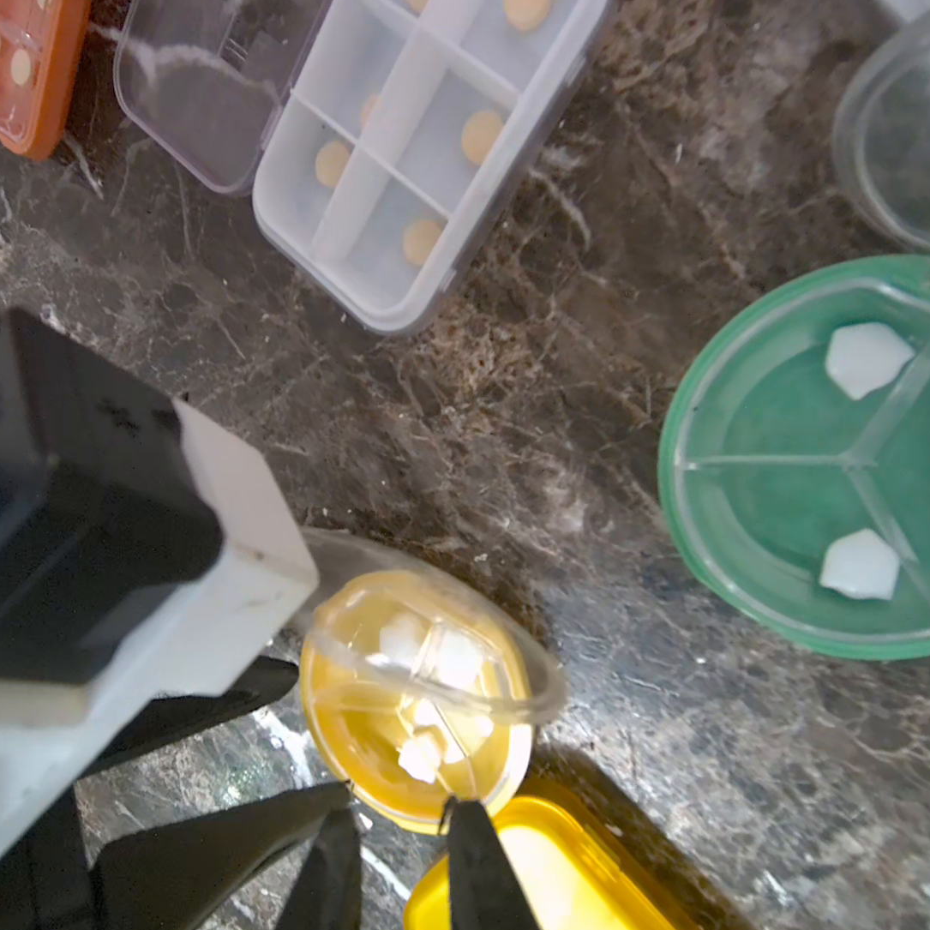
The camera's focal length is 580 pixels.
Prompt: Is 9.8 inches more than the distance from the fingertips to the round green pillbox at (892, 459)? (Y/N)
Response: Y

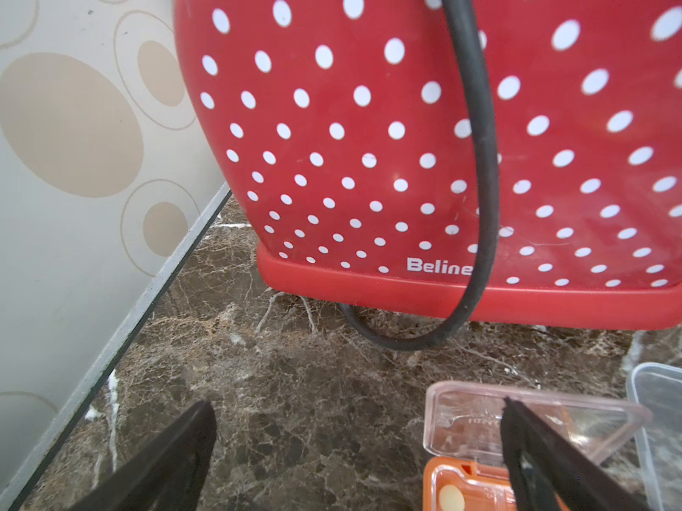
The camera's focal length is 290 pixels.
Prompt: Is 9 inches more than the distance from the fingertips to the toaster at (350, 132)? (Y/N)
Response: Y

